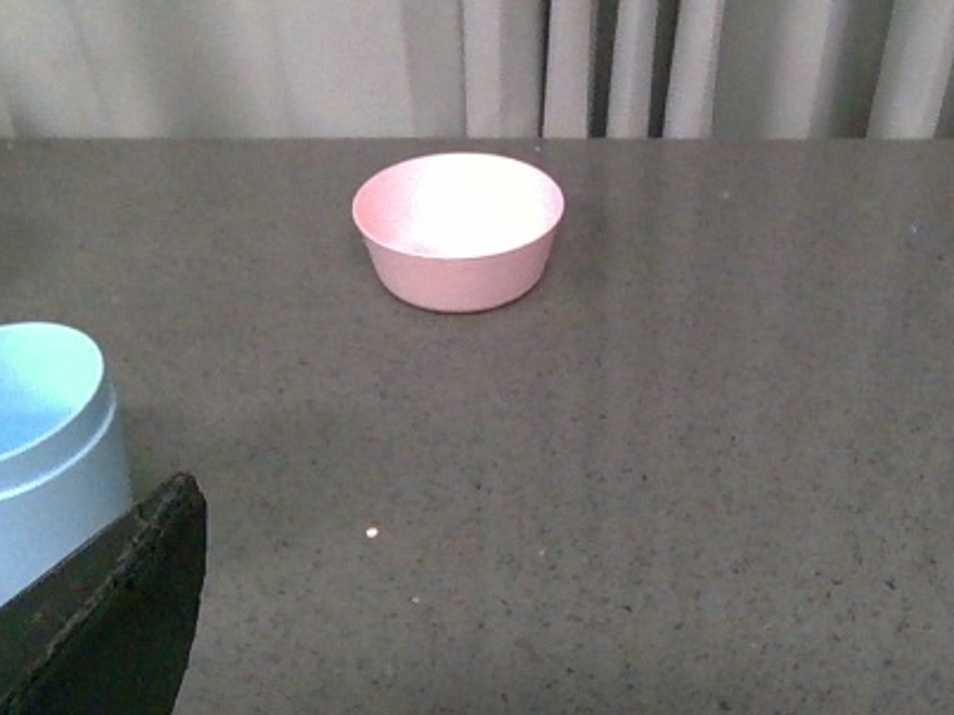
Prompt: Tell me how much farther the gripper must advance to line up with the cup at (x=31, y=491). Round it.
Response: About 15 cm, forward only.

Prompt: To center the gripper on the cup at (x=31, y=491), go left or right?
Response: For the cup at (x=31, y=491), it's left.

